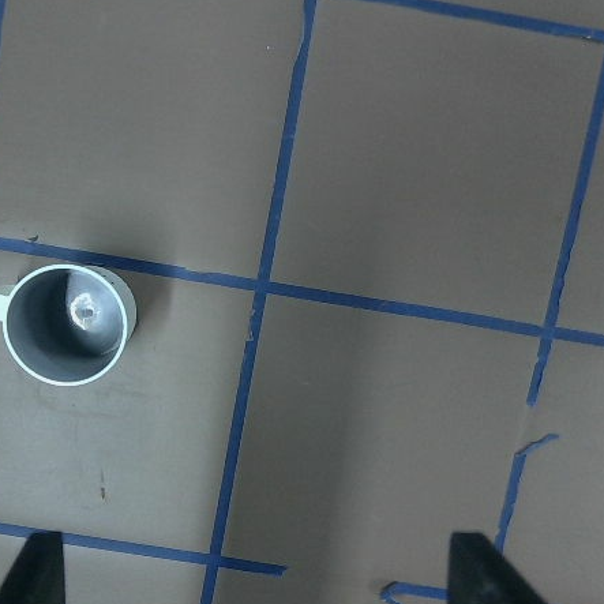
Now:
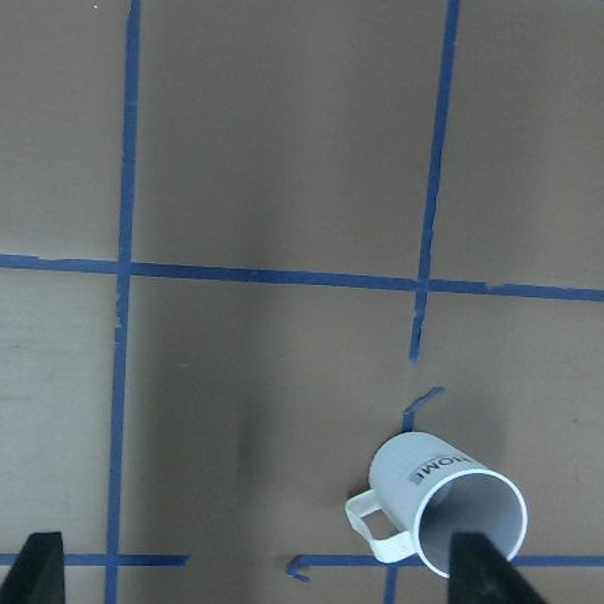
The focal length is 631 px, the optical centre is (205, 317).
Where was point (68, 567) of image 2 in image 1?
[170, 562]
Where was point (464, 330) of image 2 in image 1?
[585, 381]
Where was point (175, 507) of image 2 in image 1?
[280, 518]
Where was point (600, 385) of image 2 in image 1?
out of view
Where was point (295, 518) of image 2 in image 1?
[395, 545]
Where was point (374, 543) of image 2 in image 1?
hidden
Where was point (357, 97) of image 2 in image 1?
[503, 146]
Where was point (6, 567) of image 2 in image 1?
[116, 553]
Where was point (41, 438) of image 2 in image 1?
[164, 435]
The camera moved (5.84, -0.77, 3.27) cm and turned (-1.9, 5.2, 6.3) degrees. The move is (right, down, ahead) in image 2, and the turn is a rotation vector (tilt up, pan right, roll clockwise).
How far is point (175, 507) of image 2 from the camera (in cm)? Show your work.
Match in image 1: (280, 518)
Lens distortion: small
Without the rotation = (280, 518) rotated by (1.9, -5.2, -6.3) degrees = (242, 488)
Parallax in x = 242 − 175 = 67 px
Pixels from centre = 242 − 205 = 37 px
Depth = (focal length × move right − pixels from centre × move ahead) ÷ parallax = (631 × 5.84 − 37 × 3.27) ÷ 67 = (3685.04 − 120.99) ÷ 67 = 3564.05 ÷ 67 = 53.2 cm
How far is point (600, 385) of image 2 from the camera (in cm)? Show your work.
Match in image 1: out of view, so can't triangulate
Depth by eye ≈ 53.8 cm
